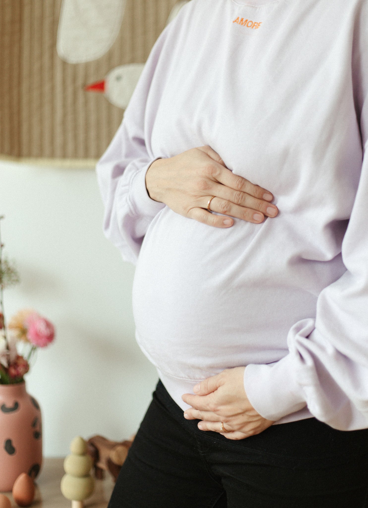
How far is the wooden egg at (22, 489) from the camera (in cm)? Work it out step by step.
Opposite edges: (23, 472), (23, 506)
Real span ≈ 8.6 cm
Span in pixels = 506 − 472 = 34 px
Focal length ≈ 440 px
Depth = focal length × real span / span in pixels = 440 × 8.6 / 34 = 111.3 cm
